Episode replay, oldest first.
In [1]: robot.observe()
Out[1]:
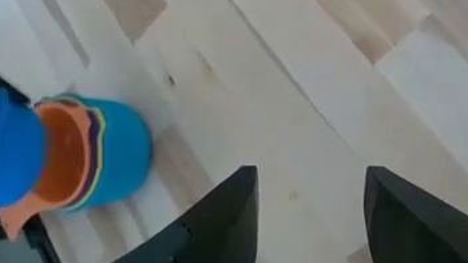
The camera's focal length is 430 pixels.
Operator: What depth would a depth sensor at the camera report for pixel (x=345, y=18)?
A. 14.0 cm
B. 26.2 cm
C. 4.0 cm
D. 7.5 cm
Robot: B
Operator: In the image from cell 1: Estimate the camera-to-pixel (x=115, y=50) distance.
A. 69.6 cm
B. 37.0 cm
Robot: B
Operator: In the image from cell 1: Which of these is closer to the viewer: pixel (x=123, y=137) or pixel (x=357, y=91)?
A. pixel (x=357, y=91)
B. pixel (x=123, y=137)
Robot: A
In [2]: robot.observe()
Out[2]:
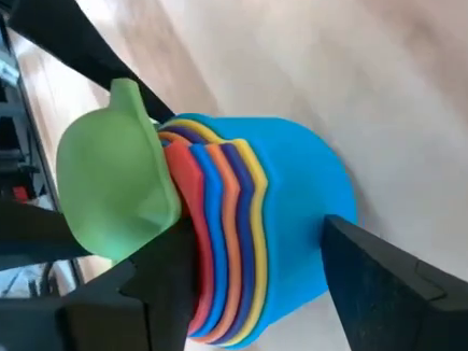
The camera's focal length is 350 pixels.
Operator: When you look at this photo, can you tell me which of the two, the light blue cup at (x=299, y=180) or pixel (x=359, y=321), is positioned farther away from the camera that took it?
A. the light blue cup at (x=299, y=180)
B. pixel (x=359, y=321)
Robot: A
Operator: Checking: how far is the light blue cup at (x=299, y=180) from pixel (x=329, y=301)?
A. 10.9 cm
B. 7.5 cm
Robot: B
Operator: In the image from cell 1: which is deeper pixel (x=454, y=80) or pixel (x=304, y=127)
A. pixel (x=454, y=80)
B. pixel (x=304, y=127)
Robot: B
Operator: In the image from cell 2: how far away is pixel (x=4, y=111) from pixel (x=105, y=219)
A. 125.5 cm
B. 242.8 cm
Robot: B
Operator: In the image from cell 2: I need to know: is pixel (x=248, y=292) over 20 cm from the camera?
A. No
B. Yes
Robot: A
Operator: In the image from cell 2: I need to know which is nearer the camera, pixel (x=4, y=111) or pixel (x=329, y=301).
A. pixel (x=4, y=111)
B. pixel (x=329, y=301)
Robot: B
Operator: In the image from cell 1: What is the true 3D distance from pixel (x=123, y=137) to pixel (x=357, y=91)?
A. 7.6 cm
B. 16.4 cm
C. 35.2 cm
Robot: B
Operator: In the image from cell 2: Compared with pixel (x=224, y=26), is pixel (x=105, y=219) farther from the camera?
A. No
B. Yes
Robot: A
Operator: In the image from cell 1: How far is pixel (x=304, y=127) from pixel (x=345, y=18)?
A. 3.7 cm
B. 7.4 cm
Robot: B
